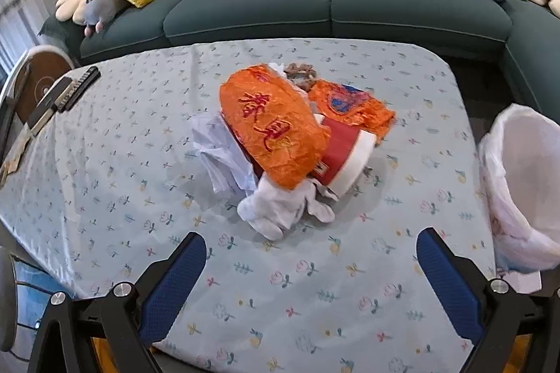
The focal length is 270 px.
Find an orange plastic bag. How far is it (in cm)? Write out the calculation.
Pixel: (263, 110)
Opposite edges: (244, 147), (302, 98)
Size in the image = √((302 − 244)² + (147 − 98)²) = 76 px
Actual size ≈ 8.0 cm
Distance from the camera = focal length × actual size ÷ size in the image = 270 × 8.0 ÷ 76 = 28.4 cm
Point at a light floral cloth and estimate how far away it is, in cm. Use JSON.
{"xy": [333, 308], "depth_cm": 24.3}
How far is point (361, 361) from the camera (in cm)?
20.6
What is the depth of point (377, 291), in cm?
24.9
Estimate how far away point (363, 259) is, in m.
0.272
